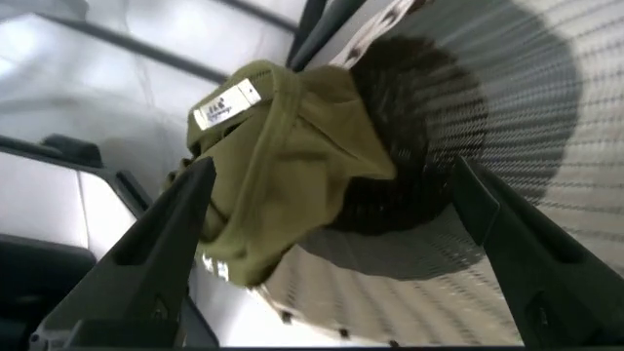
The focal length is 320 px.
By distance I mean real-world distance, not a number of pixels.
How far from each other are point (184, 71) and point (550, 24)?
577 millimetres

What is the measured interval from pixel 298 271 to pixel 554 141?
0.40 meters

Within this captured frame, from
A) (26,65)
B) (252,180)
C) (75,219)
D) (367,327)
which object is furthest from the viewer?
(26,65)

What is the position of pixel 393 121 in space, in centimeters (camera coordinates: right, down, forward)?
(18.4, -11.6, 68.9)

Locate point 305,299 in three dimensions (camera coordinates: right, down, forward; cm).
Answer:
(-0.3, 10.5, 26.3)

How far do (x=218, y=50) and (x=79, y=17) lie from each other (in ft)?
0.79

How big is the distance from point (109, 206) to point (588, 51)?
0.62m

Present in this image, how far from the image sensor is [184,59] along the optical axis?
595mm

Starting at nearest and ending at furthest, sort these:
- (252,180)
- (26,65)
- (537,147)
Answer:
(252,180), (537,147), (26,65)

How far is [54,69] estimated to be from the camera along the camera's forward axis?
0.55 meters

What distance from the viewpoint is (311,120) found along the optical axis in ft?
0.55

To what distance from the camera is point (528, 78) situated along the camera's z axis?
1.581 feet

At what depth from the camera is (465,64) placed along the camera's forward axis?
0.53 metres

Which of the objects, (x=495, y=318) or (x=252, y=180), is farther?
(x=495, y=318)

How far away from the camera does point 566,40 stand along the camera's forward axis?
40.3 cm

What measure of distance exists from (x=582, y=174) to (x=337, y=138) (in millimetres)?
379

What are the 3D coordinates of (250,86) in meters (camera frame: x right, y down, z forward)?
(-0.036, -0.054, 0.195)

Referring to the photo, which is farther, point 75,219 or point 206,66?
point 206,66

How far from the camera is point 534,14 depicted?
38.3 cm

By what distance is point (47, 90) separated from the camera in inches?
21.86

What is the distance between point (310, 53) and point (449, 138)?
13.60 inches

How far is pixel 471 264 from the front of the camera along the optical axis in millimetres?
388

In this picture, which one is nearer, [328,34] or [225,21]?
[328,34]
